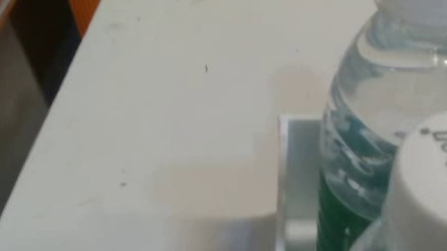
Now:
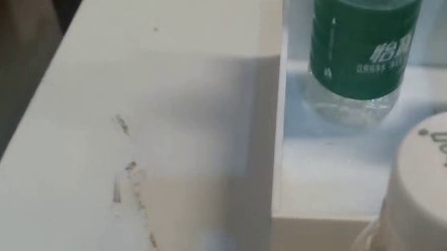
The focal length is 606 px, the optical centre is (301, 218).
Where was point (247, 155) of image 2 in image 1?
out of view
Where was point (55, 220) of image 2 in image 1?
out of view
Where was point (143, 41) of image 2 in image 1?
[105, 202]
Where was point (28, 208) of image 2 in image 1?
out of view
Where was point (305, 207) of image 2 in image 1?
out of view
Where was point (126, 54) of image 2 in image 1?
[83, 223]
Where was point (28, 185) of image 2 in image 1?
out of view
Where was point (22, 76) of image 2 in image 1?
[1, 165]
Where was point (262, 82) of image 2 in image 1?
out of view
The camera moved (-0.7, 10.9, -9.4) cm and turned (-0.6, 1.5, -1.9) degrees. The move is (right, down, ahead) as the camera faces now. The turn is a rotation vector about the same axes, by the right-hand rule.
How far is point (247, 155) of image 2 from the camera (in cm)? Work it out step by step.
Same point in image 1: out of view, so can't triangulate
Depth by eye ≈ 37.6 cm
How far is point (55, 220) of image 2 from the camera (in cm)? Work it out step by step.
Same point in image 1: out of view, so can't triangulate
Depth by eye ≈ 33.9 cm
